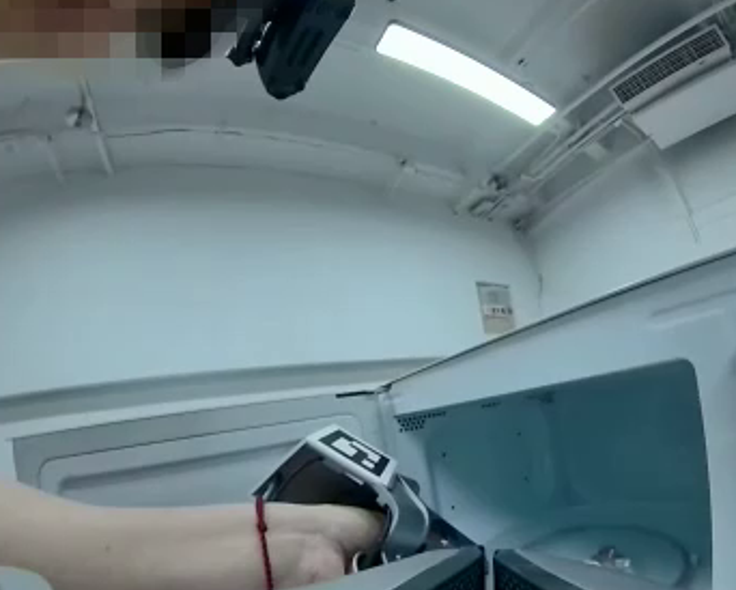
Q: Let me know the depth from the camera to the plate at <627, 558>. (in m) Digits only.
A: 0.16
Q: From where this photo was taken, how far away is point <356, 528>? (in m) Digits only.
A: 0.17
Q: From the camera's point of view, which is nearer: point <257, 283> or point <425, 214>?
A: point <257, 283>
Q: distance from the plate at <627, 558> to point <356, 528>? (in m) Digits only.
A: 0.24
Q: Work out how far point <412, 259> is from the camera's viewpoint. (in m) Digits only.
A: 2.89
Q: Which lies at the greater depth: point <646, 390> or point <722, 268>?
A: point <646, 390>
